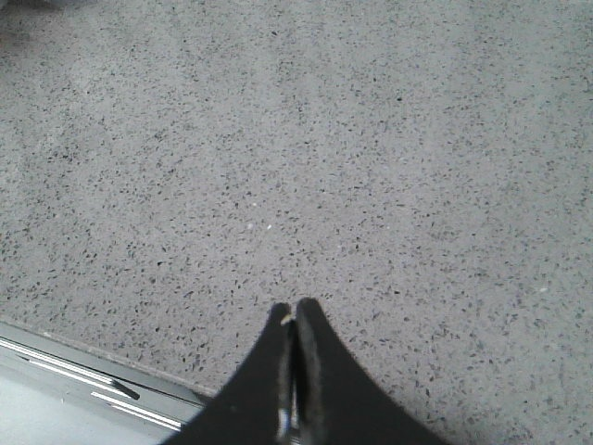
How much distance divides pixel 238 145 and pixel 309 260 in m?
0.102

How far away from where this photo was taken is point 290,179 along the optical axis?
285 mm

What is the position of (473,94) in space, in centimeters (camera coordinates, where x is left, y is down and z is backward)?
(-12.3, -8.0, -31.2)

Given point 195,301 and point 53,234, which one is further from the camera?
point 53,234

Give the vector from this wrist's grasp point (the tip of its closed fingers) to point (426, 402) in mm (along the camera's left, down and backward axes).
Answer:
(-56, 52, -87)

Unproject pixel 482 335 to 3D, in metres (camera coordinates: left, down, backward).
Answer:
(-0.089, 0.058, -0.218)

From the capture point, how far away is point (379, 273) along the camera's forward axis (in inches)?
9.51

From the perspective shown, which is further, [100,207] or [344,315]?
[100,207]

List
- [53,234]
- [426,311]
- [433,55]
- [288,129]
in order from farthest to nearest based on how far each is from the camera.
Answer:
[433,55] > [288,129] > [53,234] > [426,311]

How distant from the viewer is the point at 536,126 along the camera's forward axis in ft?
0.950

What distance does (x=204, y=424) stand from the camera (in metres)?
0.065

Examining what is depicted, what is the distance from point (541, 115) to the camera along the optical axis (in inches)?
11.61

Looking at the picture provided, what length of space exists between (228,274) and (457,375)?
124 millimetres

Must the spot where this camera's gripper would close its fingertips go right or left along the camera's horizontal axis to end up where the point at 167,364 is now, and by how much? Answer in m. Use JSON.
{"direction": "left", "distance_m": 0.065}

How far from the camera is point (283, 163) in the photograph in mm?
294

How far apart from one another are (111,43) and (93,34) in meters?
0.025

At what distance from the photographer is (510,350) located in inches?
8.35

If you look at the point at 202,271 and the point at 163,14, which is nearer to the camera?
the point at 202,271

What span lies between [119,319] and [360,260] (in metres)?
0.132

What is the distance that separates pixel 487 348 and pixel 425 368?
0.031 meters

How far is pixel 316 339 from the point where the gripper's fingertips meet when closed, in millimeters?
26

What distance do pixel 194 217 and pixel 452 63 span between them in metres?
0.215

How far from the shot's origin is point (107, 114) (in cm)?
33.9

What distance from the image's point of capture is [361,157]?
0.952ft

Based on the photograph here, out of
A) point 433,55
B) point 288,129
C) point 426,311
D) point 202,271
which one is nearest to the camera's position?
point 426,311

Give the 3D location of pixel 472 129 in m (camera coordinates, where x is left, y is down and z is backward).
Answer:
(-0.114, -0.053, -0.294)

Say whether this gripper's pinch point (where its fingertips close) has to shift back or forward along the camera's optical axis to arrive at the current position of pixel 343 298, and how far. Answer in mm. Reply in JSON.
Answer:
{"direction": "forward", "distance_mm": 119}
